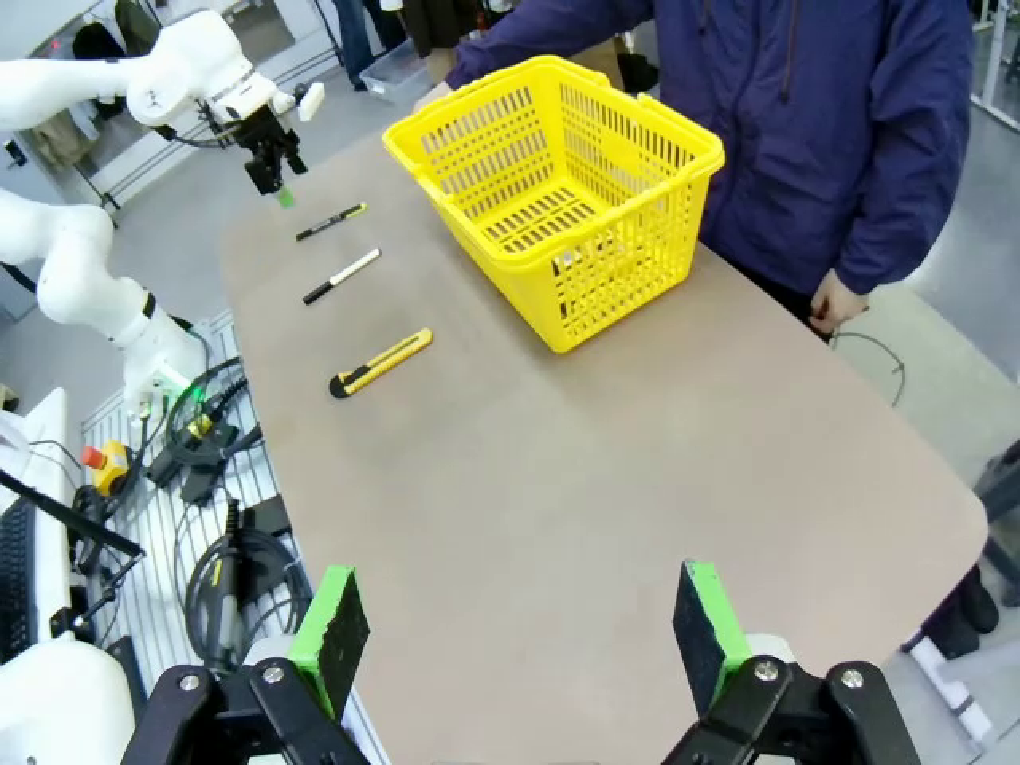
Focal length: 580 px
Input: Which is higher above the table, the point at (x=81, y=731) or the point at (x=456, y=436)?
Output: point at (x=81, y=731)
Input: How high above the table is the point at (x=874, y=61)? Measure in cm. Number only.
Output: 24.2
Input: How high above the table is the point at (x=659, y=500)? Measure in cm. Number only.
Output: 0.0
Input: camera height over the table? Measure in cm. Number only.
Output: 51.2
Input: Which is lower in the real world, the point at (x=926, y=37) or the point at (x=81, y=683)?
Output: point at (x=81, y=683)
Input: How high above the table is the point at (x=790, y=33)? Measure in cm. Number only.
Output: 25.5
